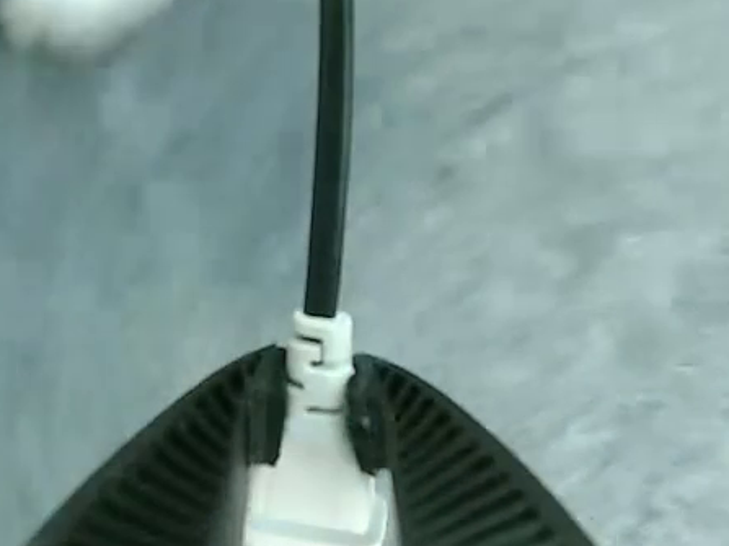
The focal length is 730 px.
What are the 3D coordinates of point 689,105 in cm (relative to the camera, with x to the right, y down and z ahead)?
(7.7, -4.0, 17.3)

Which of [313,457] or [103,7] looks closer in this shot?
[313,457]

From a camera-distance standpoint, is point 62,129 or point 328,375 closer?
point 328,375

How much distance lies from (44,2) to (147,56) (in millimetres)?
25

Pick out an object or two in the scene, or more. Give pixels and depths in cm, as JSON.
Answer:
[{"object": "white two-prong plug", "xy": [317, 486], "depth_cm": 13.0}]

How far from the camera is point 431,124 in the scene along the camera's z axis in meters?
0.171

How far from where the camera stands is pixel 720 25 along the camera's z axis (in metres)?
0.171

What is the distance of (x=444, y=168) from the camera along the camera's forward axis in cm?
17.2

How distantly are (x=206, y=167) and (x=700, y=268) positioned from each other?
120mm

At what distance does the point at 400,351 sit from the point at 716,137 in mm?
91

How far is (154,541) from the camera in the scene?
8.7 centimetres

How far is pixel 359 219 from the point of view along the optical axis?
0.172 meters

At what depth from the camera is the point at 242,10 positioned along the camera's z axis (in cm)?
16.7

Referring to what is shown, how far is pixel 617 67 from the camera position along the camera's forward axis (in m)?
0.171

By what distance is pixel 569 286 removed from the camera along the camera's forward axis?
0.574ft

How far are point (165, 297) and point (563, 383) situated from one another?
96 millimetres

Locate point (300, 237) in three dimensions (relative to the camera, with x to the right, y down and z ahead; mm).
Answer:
(-15, -8, 172)
